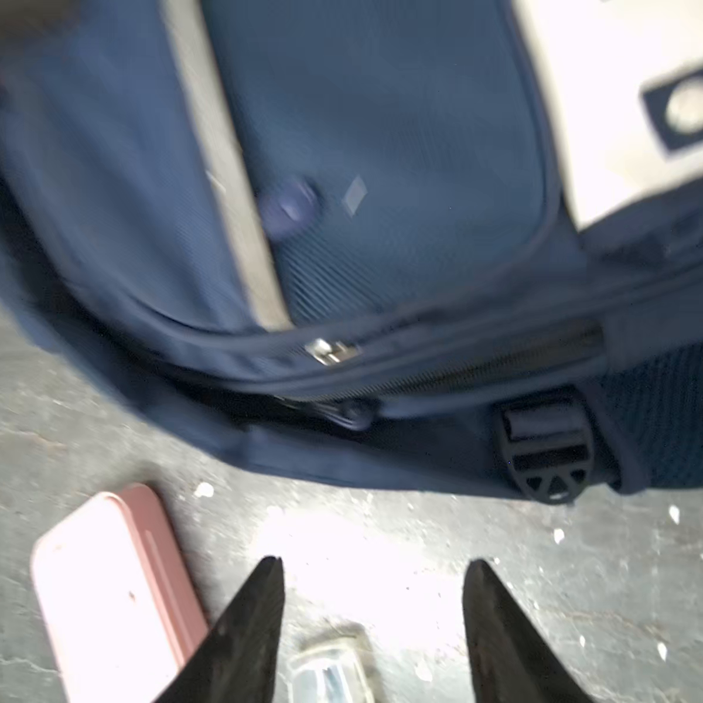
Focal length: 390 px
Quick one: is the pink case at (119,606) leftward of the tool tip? Yes.
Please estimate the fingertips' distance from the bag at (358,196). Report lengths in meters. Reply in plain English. Straight-line range from the fingertips to the bag at (358,196): 0.106 m.
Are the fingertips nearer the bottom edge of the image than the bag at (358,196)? Yes.
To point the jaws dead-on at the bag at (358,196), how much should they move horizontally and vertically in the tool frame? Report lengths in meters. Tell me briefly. Go 0.005 m left and 0.071 m up.
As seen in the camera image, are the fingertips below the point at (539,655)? No.
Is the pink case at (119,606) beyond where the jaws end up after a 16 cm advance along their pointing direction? No.
